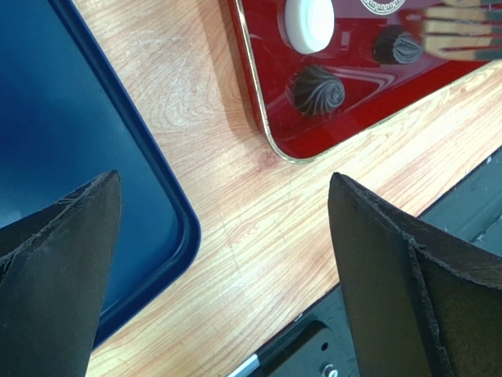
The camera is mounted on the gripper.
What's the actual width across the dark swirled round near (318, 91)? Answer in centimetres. 3
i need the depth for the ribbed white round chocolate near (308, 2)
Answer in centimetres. 24
